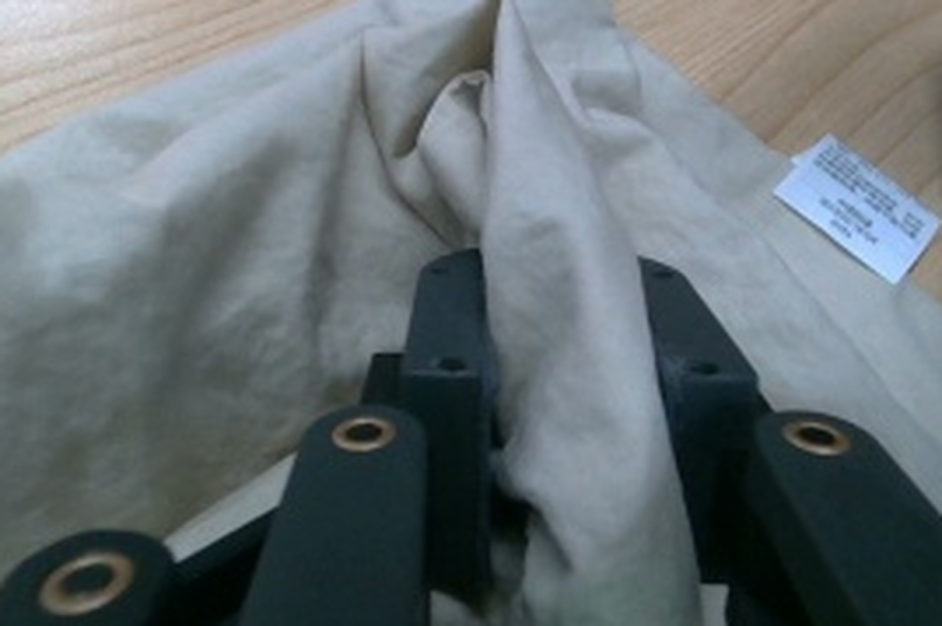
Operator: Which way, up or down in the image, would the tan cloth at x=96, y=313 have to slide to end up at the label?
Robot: Up
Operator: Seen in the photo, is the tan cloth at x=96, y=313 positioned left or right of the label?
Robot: Left
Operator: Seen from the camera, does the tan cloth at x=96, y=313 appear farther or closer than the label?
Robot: Closer
